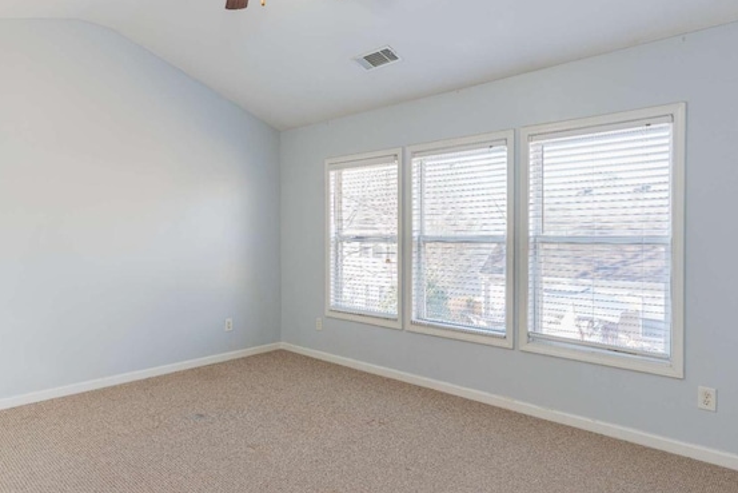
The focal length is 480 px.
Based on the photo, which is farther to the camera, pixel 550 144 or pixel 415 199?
pixel 415 199

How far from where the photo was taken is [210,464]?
2625mm

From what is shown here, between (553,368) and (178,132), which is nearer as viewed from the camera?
(553,368)

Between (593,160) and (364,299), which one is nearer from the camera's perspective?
(593,160)

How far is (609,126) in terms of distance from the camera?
3040 millimetres

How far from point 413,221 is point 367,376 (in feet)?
4.77

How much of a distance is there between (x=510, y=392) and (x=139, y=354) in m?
3.11

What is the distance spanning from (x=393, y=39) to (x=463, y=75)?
61 centimetres

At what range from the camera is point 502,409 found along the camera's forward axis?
3.51 m

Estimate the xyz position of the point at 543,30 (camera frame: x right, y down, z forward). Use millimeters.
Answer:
(1069, -1323, 2954)

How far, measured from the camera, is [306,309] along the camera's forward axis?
16.6 feet

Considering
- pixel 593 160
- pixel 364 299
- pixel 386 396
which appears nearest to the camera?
pixel 593 160

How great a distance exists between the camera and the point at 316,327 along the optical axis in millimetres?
4947

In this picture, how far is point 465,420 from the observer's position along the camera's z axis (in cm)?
330

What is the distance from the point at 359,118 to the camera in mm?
4504

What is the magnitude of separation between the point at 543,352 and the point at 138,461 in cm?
263

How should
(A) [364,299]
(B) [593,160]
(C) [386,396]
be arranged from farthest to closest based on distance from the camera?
(A) [364,299] > (C) [386,396] > (B) [593,160]

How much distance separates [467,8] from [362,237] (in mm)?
2240

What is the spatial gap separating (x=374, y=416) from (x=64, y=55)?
3.63 m

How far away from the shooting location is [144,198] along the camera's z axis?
4.17 m

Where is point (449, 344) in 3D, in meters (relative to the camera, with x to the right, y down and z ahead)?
(0.64, 0.79, 3.87)

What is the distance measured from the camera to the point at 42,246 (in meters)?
3.58

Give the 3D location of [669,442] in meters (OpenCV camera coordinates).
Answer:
(1.75, 1.14, 2.84)
